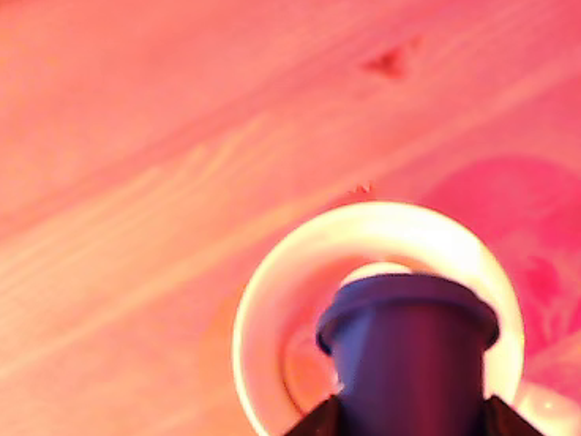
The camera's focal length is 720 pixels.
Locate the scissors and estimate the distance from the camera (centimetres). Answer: not in frame
Where in the image do you see a dark blue coffee capsule, and how far from the camera (in centimetres)? Answer: [406, 400], 11.3 centimetres
